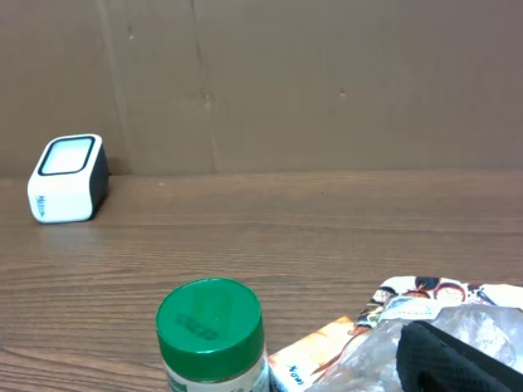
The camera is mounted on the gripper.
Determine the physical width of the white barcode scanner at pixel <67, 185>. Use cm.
11.1 cm.
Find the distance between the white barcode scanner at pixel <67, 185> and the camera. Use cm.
54.9 cm.
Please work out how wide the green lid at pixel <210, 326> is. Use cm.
6.3 cm.
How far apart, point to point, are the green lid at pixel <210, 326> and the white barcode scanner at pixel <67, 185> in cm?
37.1 cm.
